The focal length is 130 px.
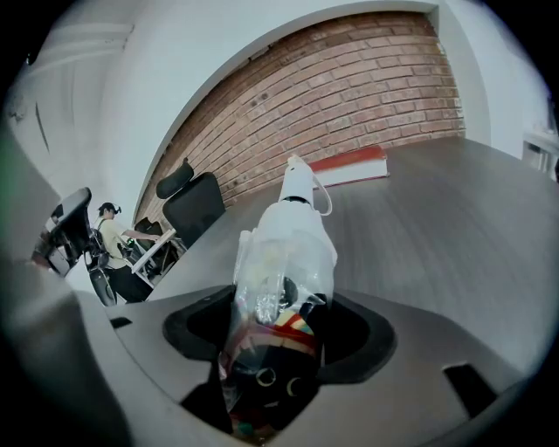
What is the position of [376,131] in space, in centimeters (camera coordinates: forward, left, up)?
(49.4, -48.9, 45.4)

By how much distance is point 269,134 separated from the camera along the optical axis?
67.0 centimetres

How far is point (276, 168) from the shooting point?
2.571ft

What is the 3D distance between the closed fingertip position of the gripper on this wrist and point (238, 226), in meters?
0.359

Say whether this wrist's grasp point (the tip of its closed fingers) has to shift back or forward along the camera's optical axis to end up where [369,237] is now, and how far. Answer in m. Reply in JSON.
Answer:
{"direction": "forward", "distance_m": 0.063}

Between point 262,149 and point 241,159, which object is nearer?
point 262,149

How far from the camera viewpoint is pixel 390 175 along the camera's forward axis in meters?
0.259

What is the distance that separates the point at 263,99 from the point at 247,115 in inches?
5.03

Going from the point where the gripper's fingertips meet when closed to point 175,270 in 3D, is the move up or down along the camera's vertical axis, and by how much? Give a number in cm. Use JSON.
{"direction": "down", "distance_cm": 11.9}

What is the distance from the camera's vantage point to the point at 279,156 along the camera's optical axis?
733mm

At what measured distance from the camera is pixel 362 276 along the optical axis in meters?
0.132

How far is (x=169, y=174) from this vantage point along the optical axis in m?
1.084

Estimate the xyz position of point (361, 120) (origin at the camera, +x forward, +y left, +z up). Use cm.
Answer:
(48.9, -40.7, 50.1)

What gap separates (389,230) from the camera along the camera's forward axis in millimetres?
158

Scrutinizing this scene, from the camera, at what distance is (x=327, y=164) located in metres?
0.387

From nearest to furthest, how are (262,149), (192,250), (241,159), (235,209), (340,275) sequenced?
(340,275), (192,250), (235,209), (262,149), (241,159)

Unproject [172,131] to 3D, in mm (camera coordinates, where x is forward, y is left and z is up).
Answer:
(697, 776, 665)

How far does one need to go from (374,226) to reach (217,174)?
1050 mm

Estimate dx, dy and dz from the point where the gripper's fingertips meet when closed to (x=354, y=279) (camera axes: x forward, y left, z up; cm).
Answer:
(2.8, -9.5, -1.4)

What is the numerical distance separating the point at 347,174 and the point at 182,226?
1081mm

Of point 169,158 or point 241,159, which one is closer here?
point 241,159

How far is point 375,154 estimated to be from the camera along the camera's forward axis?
280 millimetres

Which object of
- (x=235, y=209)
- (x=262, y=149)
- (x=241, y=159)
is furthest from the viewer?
(x=241, y=159)

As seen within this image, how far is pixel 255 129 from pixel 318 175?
0.559 metres

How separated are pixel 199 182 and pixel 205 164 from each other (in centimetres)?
23.7

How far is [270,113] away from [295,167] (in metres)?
0.711
